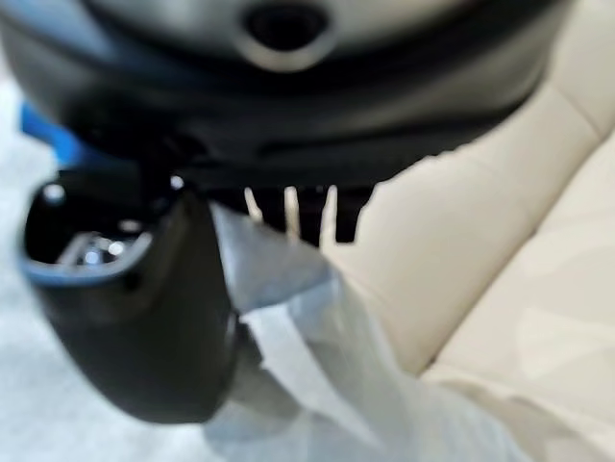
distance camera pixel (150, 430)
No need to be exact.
The depth is 12 cm.

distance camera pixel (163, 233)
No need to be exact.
The depth is 7 cm.

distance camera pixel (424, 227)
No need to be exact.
The depth is 34 cm.

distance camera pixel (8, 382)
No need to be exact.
The depth is 9 cm.

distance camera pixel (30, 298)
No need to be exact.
The depth is 13 cm.

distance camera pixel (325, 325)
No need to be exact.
The depth is 12 cm.

